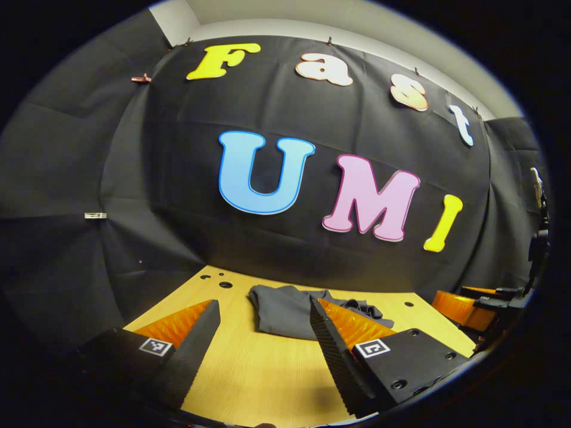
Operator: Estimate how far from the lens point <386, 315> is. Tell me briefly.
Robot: Point <386, 315> sits about 56.6 cm away.
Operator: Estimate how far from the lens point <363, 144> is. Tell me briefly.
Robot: Point <363, 144> sits about 62.6 cm away.
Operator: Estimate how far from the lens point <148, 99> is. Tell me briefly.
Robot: Point <148, 99> sits about 54.5 cm away.
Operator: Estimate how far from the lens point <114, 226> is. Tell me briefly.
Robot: Point <114, 226> sits about 53.3 cm away.
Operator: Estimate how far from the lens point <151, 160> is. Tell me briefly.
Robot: Point <151, 160> sits about 64.3 cm away.
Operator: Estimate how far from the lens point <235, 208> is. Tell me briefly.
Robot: Point <235, 208> sits about 70.1 cm away.
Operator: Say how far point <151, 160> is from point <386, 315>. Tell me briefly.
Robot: My estimate is 121.0 cm.
